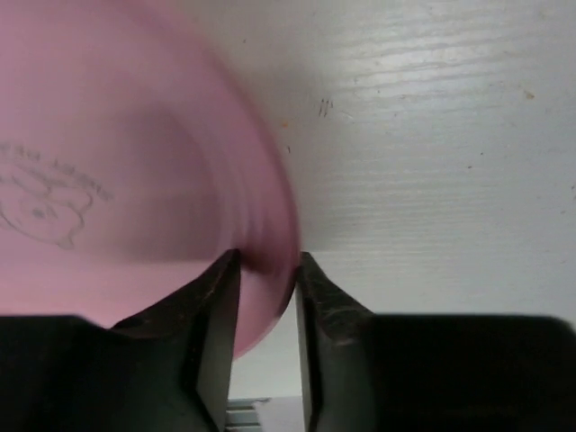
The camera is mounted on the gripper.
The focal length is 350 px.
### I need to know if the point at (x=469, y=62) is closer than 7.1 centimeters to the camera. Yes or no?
no

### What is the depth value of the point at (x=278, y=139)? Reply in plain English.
Depth: 12.2 centimeters.

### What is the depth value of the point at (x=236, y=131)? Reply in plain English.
Roughly 11.7 centimeters.

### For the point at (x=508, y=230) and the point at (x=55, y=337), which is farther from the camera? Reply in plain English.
The point at (x=508, y=230).

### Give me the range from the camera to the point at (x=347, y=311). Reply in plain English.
8.2 centimeters or so.

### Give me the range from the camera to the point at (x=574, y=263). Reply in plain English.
The depth is 16.1 centimeters.

